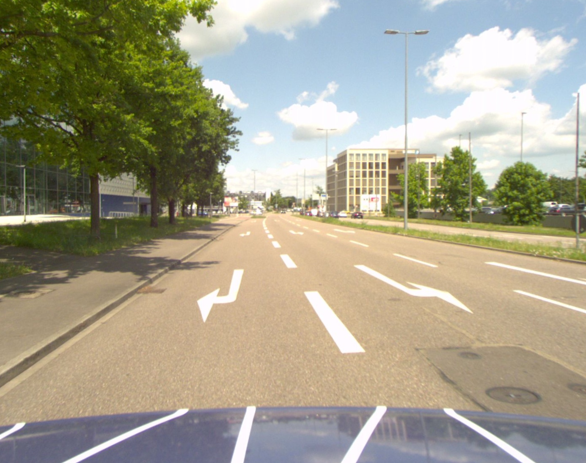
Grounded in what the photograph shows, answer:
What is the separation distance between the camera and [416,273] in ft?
33.5

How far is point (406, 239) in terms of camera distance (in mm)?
21142

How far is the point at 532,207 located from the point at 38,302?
4575 cm

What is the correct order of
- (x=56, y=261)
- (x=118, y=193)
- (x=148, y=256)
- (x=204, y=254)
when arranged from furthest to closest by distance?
(x=118, y=193) > (x=204, y=254) > (x=148, y=256) > (x=56, y=261)

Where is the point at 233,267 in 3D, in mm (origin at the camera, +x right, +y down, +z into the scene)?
(-1915, 1068, 11671)

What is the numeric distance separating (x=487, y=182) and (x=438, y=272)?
165ft

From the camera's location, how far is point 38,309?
6038 mm

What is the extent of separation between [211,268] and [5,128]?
1129cm

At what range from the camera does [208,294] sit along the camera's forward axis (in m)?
7.94

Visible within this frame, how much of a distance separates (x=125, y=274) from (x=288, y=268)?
454 centimetres

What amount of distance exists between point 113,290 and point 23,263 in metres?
4.86

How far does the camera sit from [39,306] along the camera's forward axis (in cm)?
627

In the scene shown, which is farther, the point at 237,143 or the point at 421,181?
the point at 421,181

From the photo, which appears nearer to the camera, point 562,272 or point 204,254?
point 562,272

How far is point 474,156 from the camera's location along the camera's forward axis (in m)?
54.8

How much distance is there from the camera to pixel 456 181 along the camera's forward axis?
53835 millimetres

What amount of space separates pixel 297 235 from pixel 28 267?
17210 mm

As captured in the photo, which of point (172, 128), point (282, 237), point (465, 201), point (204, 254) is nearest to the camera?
point (204, 254)

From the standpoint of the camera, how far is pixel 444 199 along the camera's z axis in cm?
5587

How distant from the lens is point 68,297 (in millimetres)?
7050

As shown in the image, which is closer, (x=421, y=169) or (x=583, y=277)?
(x=583, y=277)

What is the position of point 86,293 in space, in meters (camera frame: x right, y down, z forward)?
(-4.19, 1.24, 7.37)

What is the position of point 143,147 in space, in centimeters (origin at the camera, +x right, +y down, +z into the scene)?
(-668, -369, 1616)
